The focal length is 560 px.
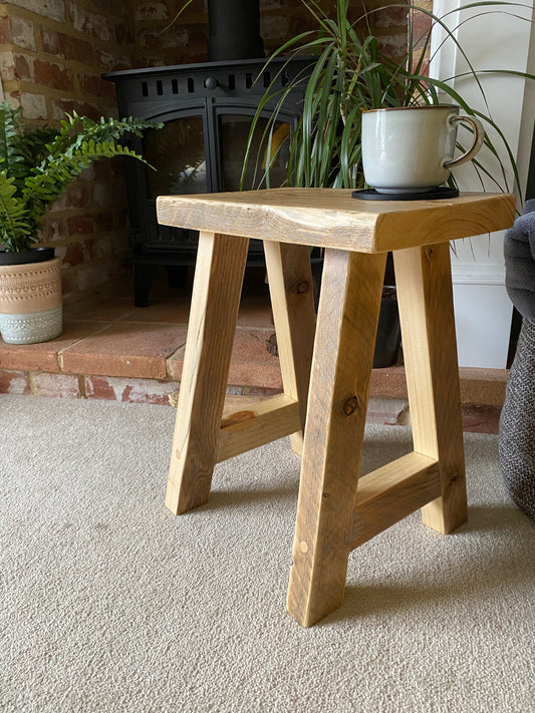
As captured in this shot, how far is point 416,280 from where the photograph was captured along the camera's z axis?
2.58 ft

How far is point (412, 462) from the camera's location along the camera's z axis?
869mm

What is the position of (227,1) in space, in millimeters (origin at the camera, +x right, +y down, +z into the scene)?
(-111, -984, 1545)

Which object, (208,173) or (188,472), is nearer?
(188,472)

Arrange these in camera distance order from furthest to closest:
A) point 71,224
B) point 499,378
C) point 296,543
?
point 71,224, point 499,378, point 296,543

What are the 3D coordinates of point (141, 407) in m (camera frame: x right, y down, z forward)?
(-0.32, 0.13, 1.42)

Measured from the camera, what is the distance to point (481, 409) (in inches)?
48.8

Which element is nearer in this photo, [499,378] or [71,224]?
[499,378]

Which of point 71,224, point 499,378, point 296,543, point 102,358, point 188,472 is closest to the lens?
point 296,543

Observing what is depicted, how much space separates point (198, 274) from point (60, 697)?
0.59 meters

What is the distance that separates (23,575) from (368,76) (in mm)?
1018

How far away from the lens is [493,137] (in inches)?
44.1

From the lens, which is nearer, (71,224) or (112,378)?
(112,378)

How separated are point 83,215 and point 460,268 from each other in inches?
46.4

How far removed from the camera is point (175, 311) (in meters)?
1.75

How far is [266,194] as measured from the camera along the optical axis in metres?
0.87

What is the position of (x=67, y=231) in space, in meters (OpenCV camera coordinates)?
(-0.61, -0.38, 1.70)

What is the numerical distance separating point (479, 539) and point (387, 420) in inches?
16.9

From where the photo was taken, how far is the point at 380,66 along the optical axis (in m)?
1.04

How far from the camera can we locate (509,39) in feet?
3.47

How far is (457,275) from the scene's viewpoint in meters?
1.20

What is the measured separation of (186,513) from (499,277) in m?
0.80

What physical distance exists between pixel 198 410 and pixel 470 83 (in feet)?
2.73
